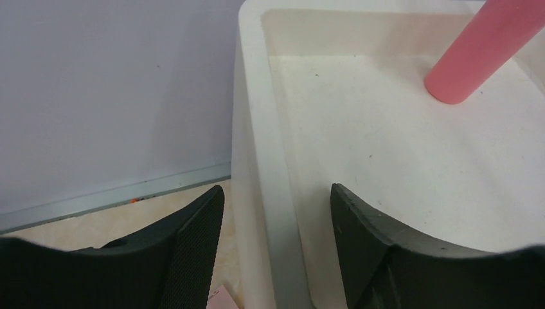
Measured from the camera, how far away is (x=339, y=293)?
12.5 centimetres

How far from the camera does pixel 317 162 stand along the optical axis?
0.157 metres

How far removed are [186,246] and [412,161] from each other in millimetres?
137

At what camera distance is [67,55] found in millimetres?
213

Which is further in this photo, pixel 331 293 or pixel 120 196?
pixel 120 196

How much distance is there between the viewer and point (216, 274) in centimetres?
34.2

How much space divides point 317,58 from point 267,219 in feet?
0.414

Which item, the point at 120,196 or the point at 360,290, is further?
the point at 120,196

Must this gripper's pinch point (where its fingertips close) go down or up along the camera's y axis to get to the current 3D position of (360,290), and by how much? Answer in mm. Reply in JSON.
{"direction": "down", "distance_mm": 27}

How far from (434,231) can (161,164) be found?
13.25 inches

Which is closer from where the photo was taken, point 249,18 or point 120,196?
point 249,18

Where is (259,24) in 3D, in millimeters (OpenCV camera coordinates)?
(-10, -73, 156)

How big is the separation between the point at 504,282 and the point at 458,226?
0.132 meters

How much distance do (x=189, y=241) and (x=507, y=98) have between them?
0.242m

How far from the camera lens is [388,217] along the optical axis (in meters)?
0.095

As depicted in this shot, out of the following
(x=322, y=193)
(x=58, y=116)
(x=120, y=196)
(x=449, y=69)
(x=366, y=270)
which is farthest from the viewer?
(x=120, y=196)

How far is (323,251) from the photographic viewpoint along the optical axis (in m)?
0.133

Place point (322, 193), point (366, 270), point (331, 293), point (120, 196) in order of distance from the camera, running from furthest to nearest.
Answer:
point (120, 196)
point (322, 193)
point (331, 293)
point (366, 270)

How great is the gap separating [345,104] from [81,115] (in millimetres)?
249

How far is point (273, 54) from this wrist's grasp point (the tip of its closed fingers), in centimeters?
9.4

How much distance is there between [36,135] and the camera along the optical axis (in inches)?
10.53

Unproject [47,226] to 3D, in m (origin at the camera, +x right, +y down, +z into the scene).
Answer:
(-0.283, 0.088, 0.339)

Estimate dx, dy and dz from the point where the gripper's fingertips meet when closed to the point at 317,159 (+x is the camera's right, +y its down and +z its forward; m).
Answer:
(0.023, -0.016, 0.008)

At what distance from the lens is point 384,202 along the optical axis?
151mm

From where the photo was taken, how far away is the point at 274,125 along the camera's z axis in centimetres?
12.9

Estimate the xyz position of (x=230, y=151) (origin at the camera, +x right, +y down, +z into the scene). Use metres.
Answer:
(-0.069, -0.004, 0.411)

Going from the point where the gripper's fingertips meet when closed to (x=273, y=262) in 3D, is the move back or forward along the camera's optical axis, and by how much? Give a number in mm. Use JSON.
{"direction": "back", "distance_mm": 46}
